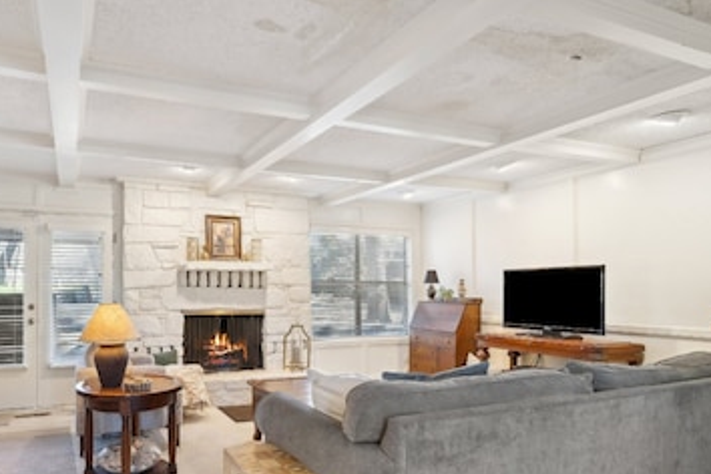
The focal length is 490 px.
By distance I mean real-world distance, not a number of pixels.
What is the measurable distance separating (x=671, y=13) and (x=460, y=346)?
4.06 metres

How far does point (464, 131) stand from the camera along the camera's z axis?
156 inches

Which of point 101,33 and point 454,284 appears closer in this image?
point 101,33

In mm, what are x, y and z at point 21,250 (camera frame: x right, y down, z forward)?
(-3403, 114, 4327)

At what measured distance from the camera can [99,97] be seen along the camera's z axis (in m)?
2.91

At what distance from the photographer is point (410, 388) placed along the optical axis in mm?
1668

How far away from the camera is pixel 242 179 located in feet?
15.2

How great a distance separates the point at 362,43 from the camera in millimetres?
2534

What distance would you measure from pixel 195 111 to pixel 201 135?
516 mm

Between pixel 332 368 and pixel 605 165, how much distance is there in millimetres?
3587

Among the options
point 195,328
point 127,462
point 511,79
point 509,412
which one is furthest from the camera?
point 195,328

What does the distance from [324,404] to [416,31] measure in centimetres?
167

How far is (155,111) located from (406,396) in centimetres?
258

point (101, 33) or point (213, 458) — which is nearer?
point (101, 33)

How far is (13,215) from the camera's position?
4313mm

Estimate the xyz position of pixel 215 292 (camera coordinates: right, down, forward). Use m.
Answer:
(-1.64, 0.64, 5.38)

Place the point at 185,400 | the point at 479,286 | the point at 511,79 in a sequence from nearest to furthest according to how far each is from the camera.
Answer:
the point at 511,79, the point at 185,400, the point at 479,286

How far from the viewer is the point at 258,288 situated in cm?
567

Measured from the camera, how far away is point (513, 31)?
2.61 m

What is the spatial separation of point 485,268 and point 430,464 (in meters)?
5.02

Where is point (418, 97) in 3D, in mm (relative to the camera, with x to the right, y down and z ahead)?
(339, -861, 3337)

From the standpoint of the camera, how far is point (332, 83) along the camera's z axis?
9.65 ft
